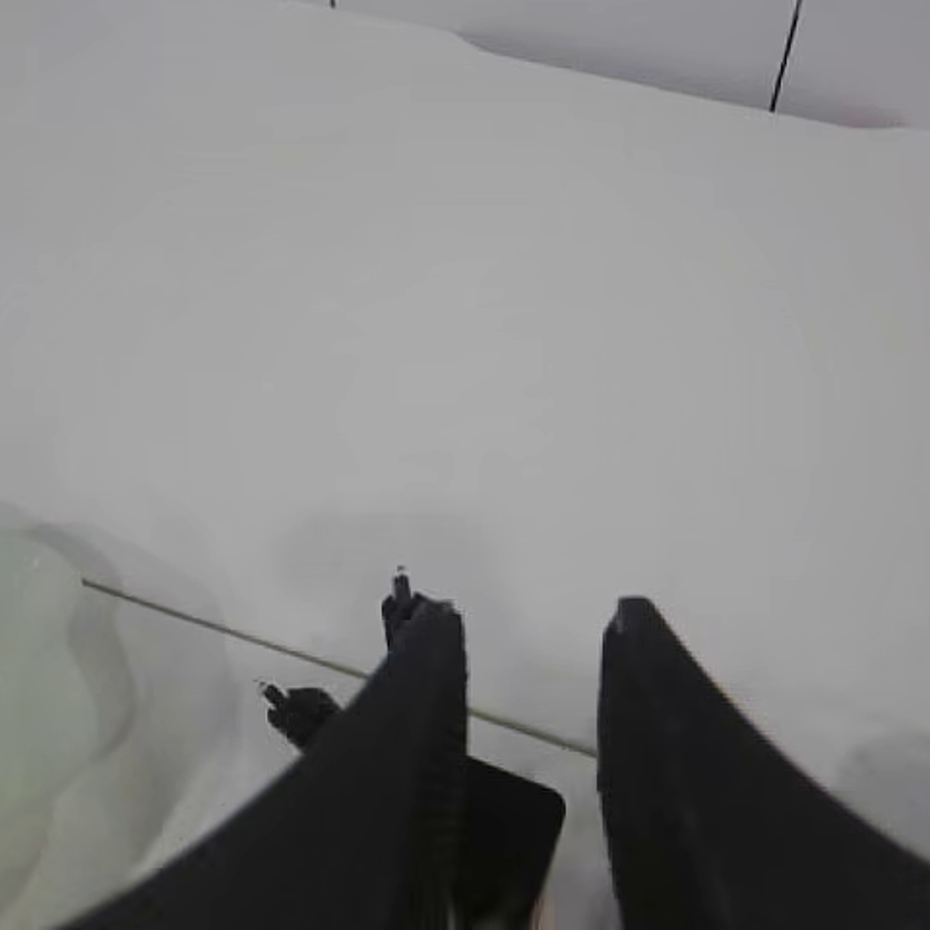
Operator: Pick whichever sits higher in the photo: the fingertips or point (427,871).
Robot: The fingertips
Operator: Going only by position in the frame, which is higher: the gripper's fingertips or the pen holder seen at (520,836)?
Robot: The gripper's fingertips
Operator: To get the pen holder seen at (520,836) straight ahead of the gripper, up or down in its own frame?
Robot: Down
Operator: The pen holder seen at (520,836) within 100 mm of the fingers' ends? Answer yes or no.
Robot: No
